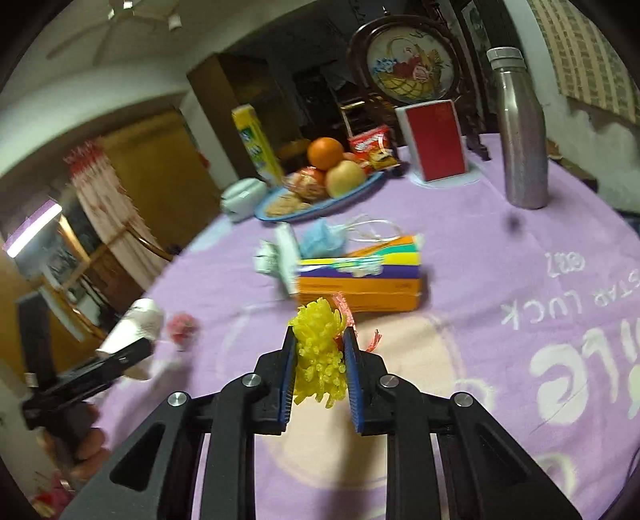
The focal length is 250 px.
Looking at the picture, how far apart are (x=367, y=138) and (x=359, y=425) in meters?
0.543

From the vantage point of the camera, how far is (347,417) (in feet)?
0.502

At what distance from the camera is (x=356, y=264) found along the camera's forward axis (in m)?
0.202

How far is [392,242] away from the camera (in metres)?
0.219

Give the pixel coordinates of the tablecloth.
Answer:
[520,260]

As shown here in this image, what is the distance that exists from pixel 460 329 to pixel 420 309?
0.140 feet

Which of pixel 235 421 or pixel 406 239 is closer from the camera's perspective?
pixel 235 421

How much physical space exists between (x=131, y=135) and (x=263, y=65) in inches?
79.03

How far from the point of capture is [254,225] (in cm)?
56.0

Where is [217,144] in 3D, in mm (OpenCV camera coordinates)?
(-1095, -1349, 2185)

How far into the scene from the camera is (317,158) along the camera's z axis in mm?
451

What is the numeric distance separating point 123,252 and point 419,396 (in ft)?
6.745

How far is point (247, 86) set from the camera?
204.4cm

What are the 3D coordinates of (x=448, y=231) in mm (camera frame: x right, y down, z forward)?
(154, -50, 270)

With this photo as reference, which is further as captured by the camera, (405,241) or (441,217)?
(441,217)

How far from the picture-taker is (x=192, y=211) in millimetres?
2155

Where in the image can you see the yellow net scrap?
(320, 360)

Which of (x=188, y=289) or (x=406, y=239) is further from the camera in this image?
(x=188, y=289)

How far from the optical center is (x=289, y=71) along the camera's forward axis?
3956 millimetres
